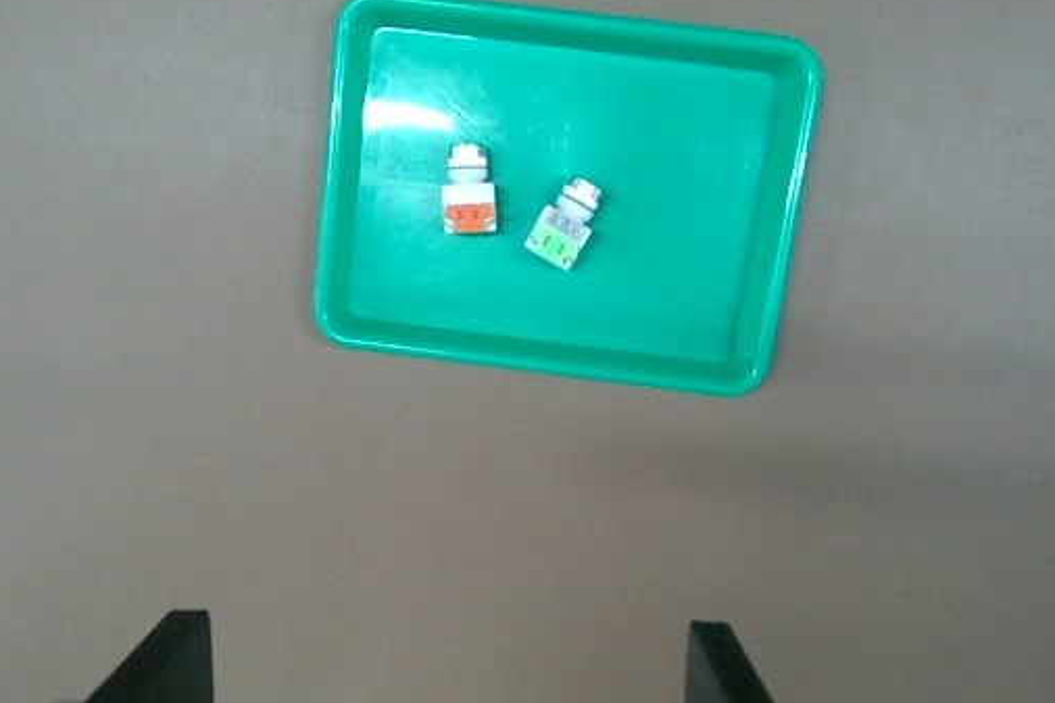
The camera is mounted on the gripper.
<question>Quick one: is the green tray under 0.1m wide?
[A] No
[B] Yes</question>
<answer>A</answer>
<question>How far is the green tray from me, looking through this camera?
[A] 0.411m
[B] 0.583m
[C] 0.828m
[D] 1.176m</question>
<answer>B</answer>
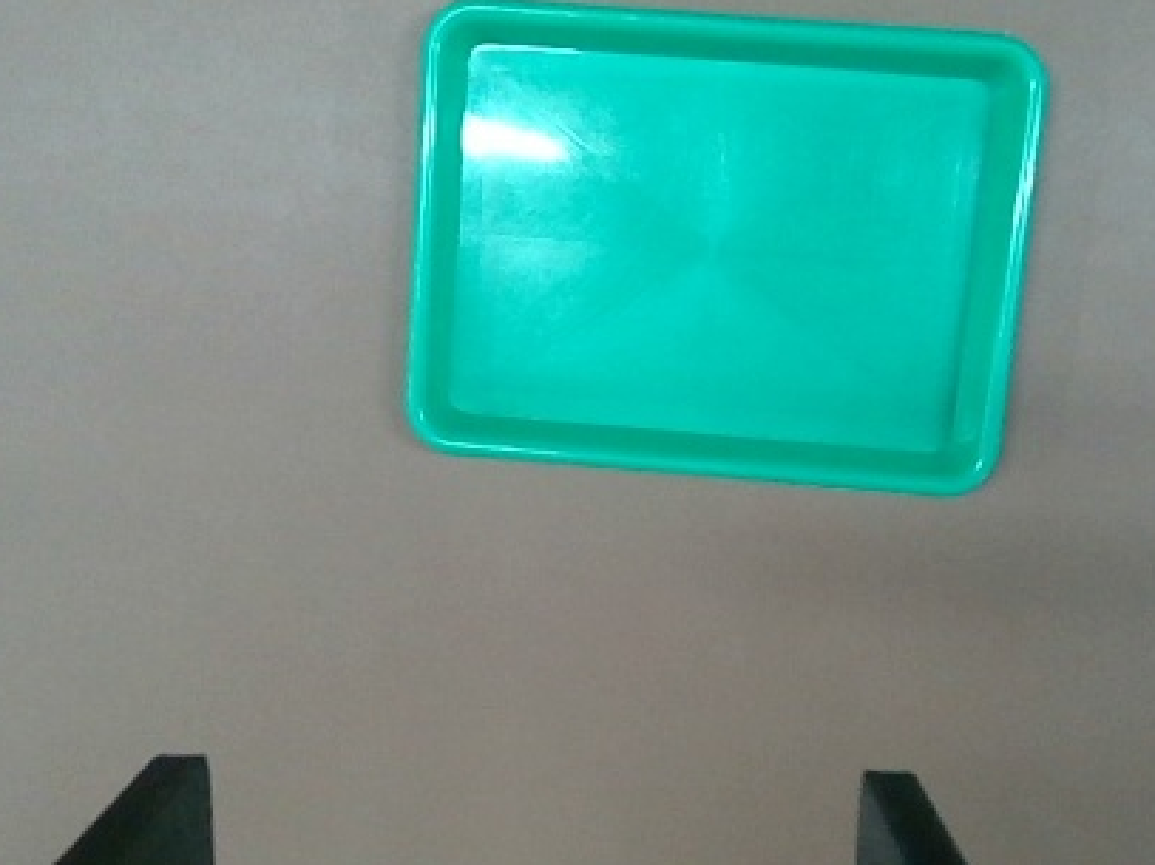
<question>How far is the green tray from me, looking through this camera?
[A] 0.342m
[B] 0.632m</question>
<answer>B</answer>
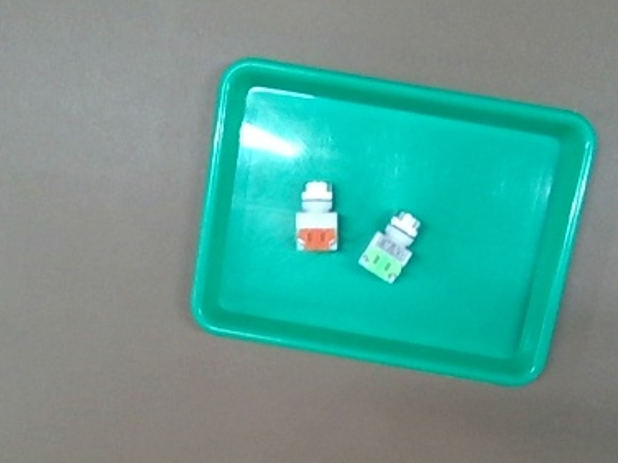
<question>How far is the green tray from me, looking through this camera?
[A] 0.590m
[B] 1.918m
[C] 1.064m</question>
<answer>A</answer>
